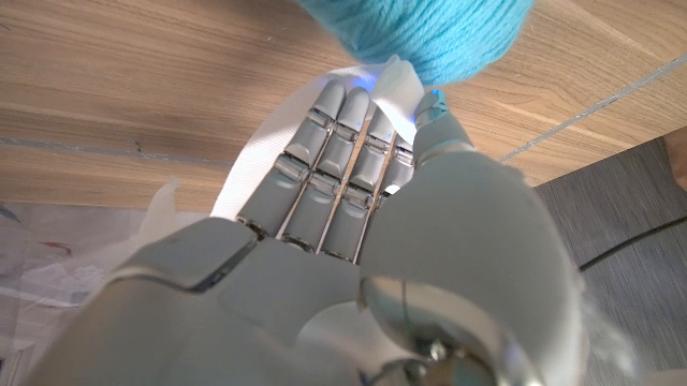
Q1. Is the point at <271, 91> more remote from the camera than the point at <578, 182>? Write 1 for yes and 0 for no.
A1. 0

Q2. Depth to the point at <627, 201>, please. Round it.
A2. I'd estimate 1.3 m.

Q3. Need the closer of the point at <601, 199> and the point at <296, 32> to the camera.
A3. The point at <296, 32> is in front.

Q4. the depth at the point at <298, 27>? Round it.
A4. Looks like 0.2 m.

